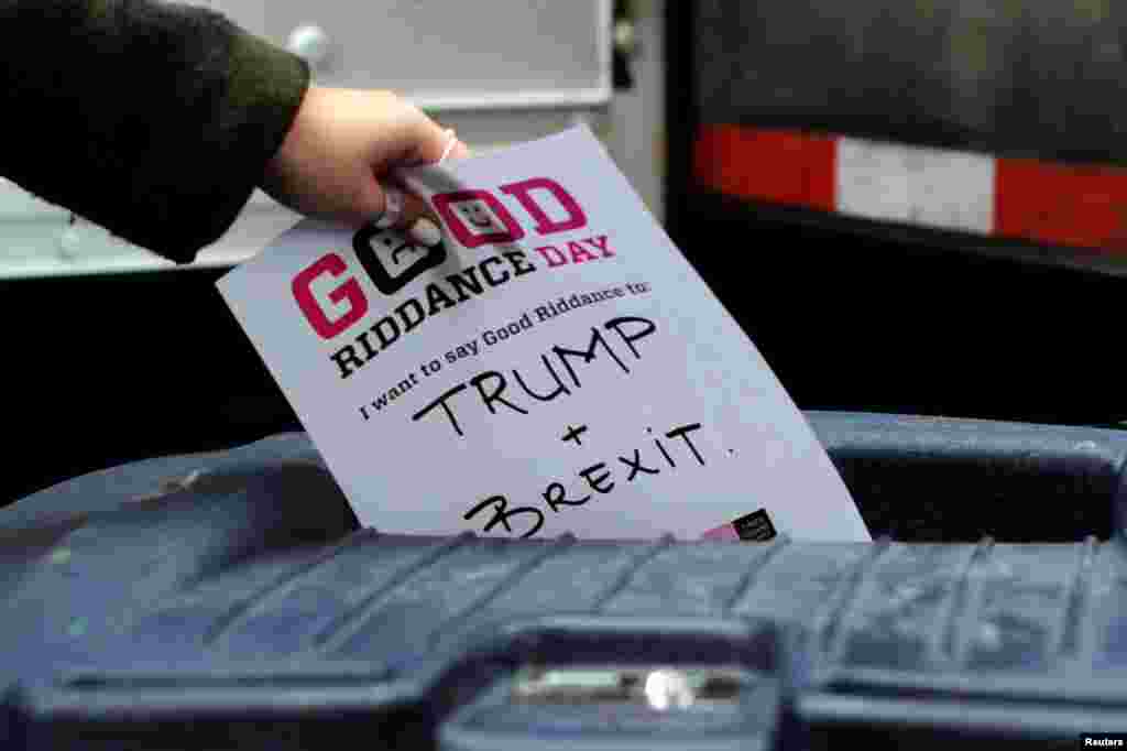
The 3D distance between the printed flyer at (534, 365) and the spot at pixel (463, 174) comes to 11 centimeters.
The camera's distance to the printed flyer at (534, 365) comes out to 161 centimeters.
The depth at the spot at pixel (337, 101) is 161 centimeters.
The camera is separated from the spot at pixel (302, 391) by 160 centimeters.
